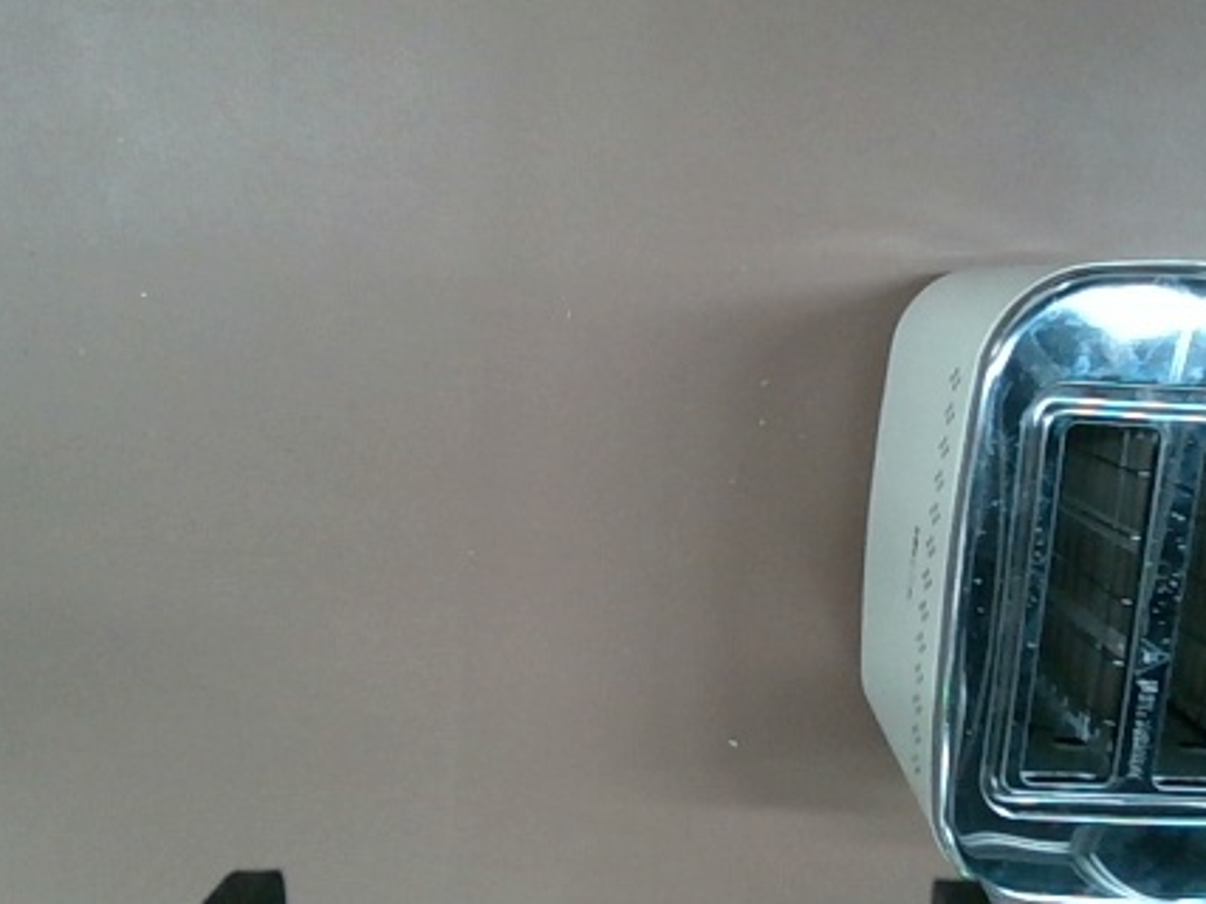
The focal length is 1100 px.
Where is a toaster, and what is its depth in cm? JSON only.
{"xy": [1131, 450], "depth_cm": 40.9}
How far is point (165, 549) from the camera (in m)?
0.567
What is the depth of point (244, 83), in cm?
52.5
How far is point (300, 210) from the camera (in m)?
0.537
